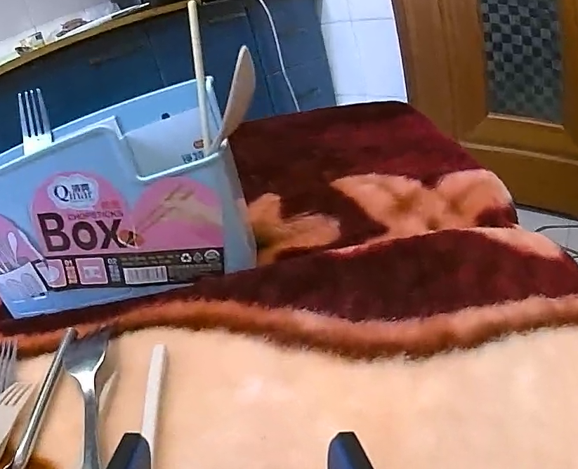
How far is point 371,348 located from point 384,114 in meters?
0.349

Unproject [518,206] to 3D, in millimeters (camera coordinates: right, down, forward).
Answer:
(799, -138, 1358)

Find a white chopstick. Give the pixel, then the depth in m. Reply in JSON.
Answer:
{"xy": [154, 396], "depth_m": 0.171}

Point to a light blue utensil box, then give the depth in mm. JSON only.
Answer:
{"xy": [102, 225], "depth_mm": 227}

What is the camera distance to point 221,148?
0.230 meters

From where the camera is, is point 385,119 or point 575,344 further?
point 385,119

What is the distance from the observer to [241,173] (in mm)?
383

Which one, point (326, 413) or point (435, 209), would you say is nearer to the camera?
point (326, 413)

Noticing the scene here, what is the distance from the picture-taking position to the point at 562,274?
0.199m

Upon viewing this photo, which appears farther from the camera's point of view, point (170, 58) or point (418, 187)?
point (170, 58)

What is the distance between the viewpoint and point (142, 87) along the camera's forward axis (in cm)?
94.3

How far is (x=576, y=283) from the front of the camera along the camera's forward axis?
19.1cm

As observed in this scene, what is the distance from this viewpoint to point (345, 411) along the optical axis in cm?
15.4

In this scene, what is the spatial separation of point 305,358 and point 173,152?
6.34 inches

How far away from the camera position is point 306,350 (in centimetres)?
18.5

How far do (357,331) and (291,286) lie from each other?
0.049 meters

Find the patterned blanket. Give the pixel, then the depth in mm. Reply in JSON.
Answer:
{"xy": [480, 443], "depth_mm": 131}

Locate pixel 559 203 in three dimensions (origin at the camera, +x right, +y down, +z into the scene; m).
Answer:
(0.914, -0.155, 1.258)

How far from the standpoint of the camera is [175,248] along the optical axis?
241mm
